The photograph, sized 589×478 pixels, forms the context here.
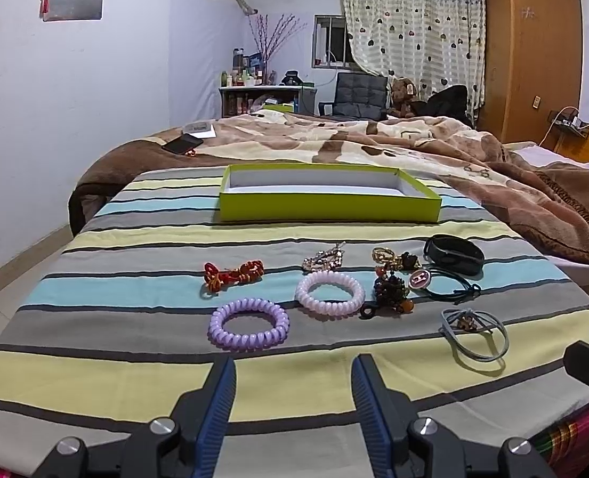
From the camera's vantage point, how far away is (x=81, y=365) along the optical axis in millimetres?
166

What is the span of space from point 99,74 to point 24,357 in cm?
179.7

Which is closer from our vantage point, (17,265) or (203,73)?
(17,265)

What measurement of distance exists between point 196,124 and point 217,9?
75.11 inches

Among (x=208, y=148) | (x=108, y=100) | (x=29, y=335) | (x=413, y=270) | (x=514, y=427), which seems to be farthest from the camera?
(x=108, y=100)

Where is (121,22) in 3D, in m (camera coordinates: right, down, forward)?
(-0.979, -1.297, 1.396)

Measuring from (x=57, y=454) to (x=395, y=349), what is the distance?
186mm

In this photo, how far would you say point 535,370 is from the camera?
0.564 ft

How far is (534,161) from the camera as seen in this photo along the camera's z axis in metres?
1.30

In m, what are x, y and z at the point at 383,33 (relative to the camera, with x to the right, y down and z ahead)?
(0.759, -1.805, 2.372)

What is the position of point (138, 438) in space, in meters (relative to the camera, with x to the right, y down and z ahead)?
(-0.038, 0.047, 0.062)

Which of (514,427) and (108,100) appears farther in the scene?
(108,100)

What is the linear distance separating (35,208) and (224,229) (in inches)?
56.17

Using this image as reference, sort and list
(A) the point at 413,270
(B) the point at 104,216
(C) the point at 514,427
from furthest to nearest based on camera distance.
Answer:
(B) the point at 104,216
(A) the point at 413,270
(C) the point at 514,427

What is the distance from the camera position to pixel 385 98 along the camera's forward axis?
2490mm

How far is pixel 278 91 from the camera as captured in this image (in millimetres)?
2632

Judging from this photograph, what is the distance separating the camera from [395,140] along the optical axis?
1300 millimetres

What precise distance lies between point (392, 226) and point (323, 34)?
9.494 ft

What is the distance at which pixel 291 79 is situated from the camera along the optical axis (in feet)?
8.54

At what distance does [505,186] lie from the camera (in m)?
0.86

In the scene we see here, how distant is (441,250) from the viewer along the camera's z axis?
11.81 inches

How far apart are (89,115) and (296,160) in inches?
49.76

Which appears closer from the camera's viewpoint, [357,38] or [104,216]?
[104,216]
